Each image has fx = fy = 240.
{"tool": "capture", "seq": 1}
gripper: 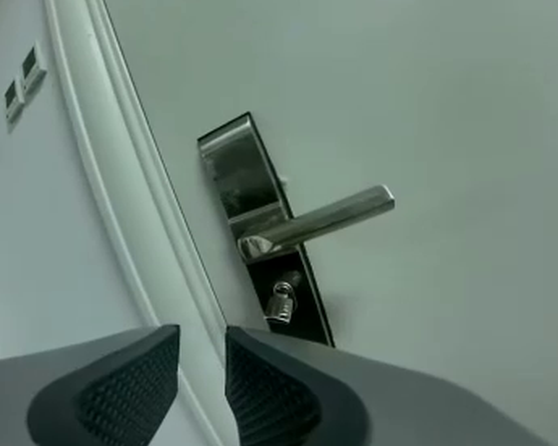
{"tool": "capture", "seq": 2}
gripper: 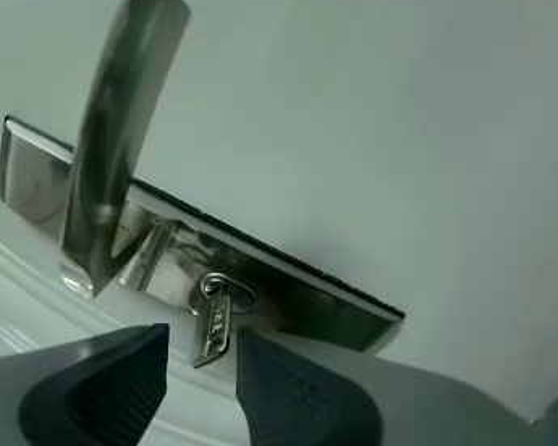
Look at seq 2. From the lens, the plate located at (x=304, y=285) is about 15.5 cm away.
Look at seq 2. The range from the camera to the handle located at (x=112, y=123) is 5.7 cm.
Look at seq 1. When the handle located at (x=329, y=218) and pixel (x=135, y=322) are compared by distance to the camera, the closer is the handle located at (x=329, y=218).
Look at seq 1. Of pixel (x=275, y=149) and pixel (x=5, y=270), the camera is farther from pixel (x=5, y=270).
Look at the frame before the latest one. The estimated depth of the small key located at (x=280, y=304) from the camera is 26.0 cm.
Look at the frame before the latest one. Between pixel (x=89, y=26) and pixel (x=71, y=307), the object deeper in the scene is pixel (x=71, y=307).
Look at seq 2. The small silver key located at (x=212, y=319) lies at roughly 12.3 cm from the camera.
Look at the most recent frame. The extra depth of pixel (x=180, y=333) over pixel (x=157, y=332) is 8.9 cm.
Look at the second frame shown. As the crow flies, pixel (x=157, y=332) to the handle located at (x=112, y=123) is 8.1 cm.
